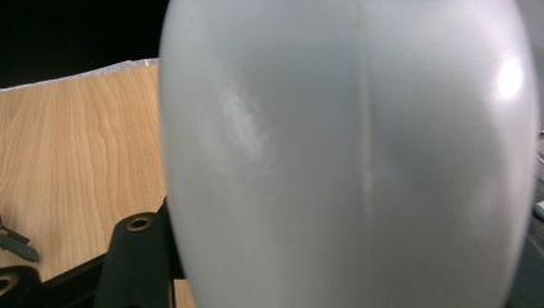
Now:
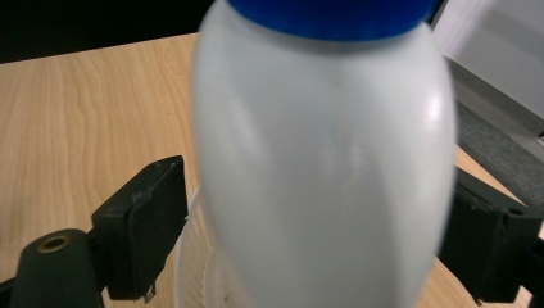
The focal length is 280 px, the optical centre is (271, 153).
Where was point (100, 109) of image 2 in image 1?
[119, 134]
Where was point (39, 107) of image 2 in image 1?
[64, 131]
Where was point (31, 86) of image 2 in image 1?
[55, 110]
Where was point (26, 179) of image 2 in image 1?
[59, 201]
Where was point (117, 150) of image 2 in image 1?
[136, 175]
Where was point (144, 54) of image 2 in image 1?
[156, 78]
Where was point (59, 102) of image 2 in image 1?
[82, 126]
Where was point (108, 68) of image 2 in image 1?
[123, 92]
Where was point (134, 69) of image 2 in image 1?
[147, 94]
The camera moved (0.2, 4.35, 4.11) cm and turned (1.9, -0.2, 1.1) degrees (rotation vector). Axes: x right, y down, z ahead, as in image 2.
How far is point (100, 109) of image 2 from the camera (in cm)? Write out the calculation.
Same point in image 1: (119, 134)
Lens distortion: small
Corrected for the turn = (119, 134) rotated by (-1.9, 0.2, -1.1) degrees = (120, 146)
Shift in y = 146 - 109 = 37 px
Pixels from centre = 146 - 153 = -7 px
Depth = (focal length · move down - pixels from centre · move ahead) / shift = (280 · 4.35 - (-7) · 4.11) / 37 = (1218 - (-28.77)) / 37 = 1246.77 / 37 = 33.7 cm
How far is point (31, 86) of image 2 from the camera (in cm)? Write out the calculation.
Same point in image 1: (55, 110)
Lens distortion: small
Corrected for the turn = (55, 110) rotated by (-1.9, 0.2, -1.1) degrees = (57, 124)
Shift in y = 124 - 86 = 38 px
Pixels from centre = 124 - 153 = -29 px
Depth = (focal length · move down - pixels from centre · move ahead) / shift = (280 · 4.35 - (-29) · 4.11) / 38 = (1218 - (-119.19)) / 38 = 1337.19 / 38 = 35.2 cm
